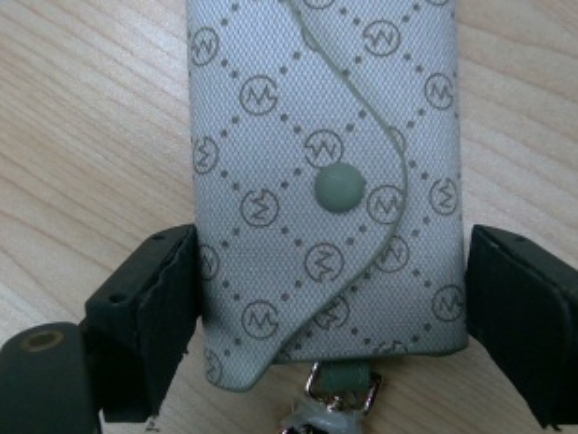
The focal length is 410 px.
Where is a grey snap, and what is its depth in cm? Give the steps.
Pixel: (337, 188)
Endpoints: (320, 169), (356, 205)
Apparent size = sqrt((356 - 320)^2 + (205 - 169)^2) = 51 px
True size ≈ 1.1 cm
Distance = focal length * true size / apparent size = 410 * 1.1 / 51 = 8.8 cm
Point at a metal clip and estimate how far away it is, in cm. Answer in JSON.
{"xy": [322, 425], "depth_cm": 10.3}
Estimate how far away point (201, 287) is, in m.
0.083
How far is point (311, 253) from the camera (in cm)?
8.7
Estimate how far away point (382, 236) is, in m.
0.086
